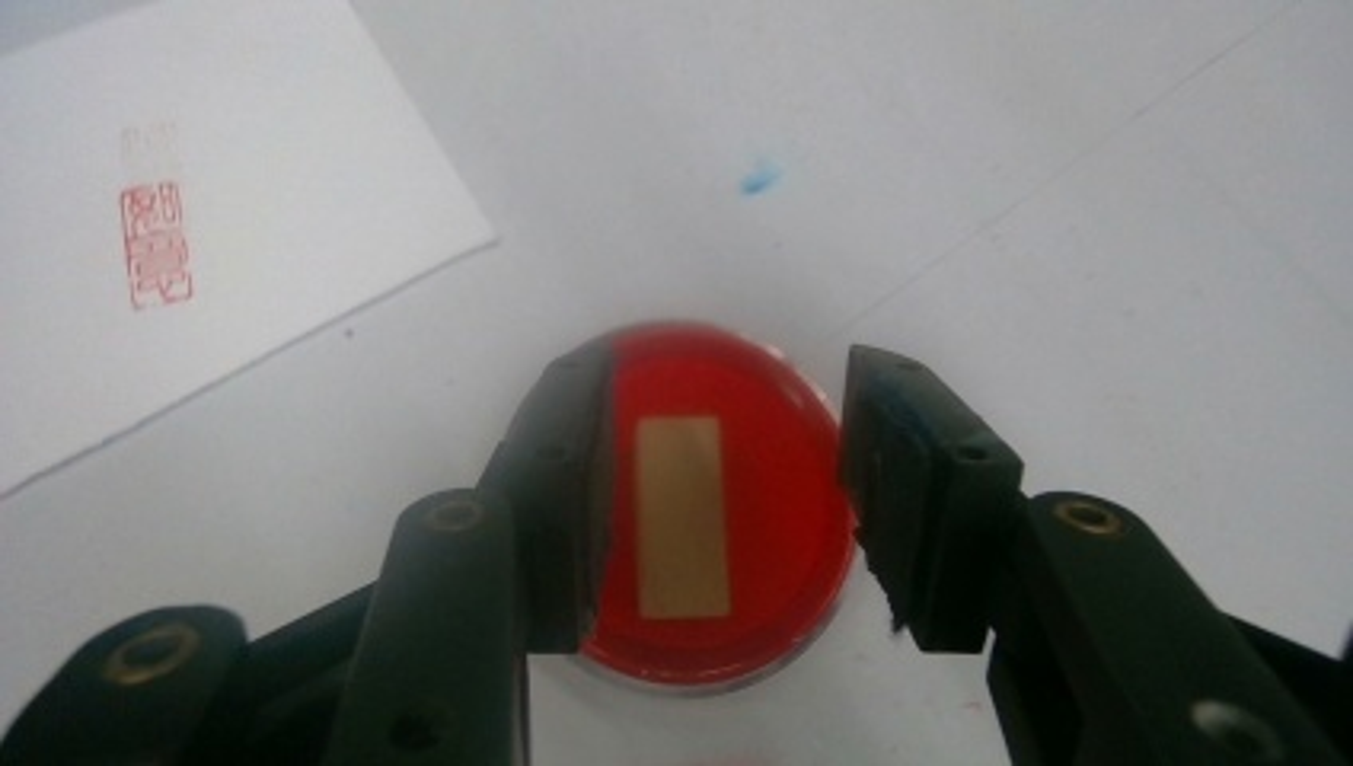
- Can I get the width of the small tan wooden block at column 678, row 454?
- 15 mm
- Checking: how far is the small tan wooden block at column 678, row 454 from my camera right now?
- 125 mm
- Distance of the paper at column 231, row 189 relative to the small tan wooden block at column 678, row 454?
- 133 mm
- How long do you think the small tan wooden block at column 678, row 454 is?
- 35 mm
